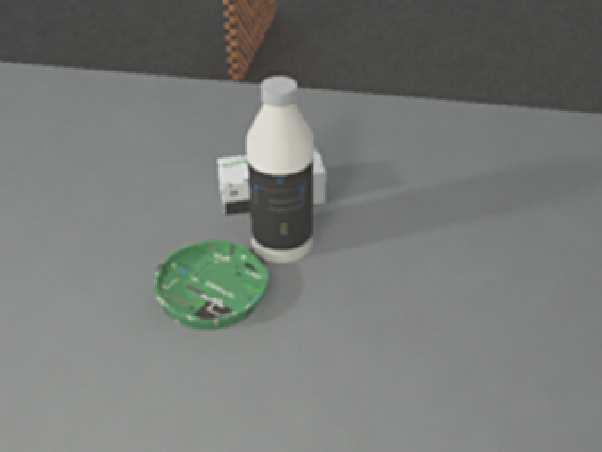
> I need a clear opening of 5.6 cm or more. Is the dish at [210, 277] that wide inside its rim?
Yep
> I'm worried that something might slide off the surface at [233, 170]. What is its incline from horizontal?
0 deg
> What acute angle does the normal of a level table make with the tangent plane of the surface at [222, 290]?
90 deg
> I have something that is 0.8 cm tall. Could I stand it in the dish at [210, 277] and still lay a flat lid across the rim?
Yep
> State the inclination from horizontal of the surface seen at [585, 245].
0 deg
